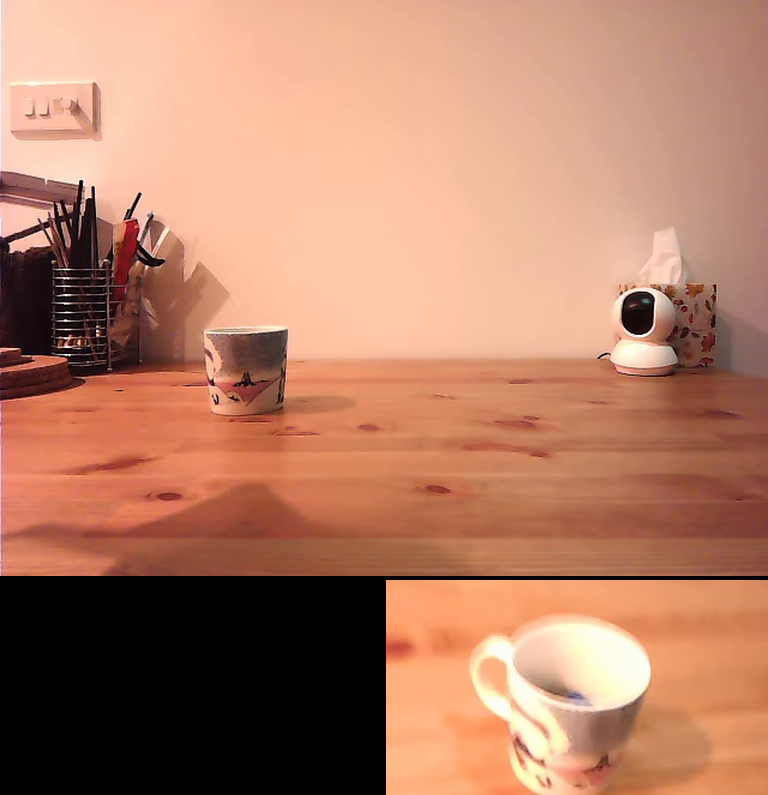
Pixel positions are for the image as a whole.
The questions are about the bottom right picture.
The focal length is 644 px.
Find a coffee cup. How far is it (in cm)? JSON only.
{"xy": [566, 705], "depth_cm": 34.4}
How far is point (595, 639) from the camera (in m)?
0.40
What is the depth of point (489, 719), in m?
0.45
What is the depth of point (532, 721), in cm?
36.3
